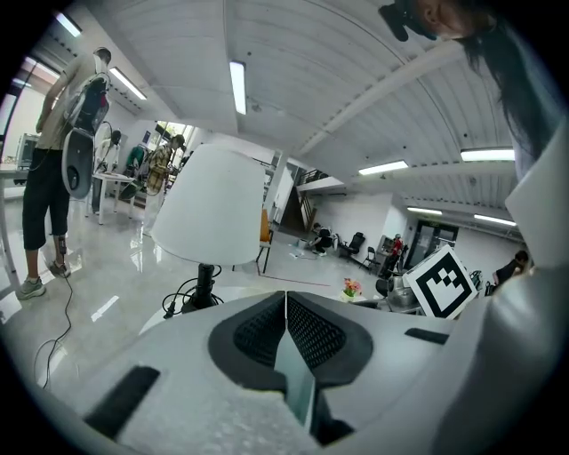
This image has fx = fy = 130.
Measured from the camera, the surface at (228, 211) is 0.2 metres away.
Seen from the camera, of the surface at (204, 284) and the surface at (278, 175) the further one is the surface at (278, 175).
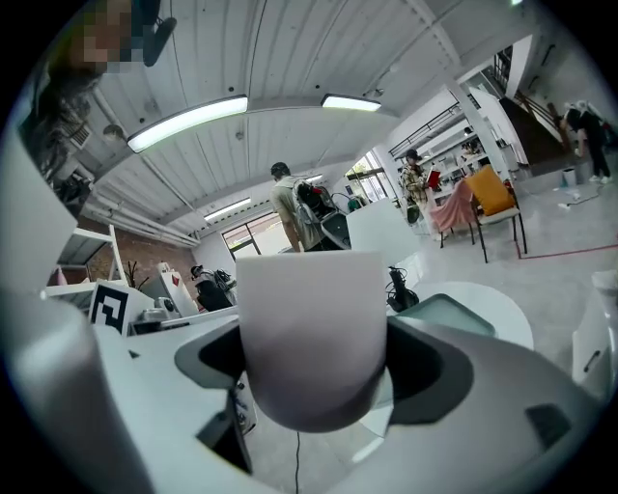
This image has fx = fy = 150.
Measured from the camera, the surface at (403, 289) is 0.4 metres away.
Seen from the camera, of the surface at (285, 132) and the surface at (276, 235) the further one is the surface at (276, 235).
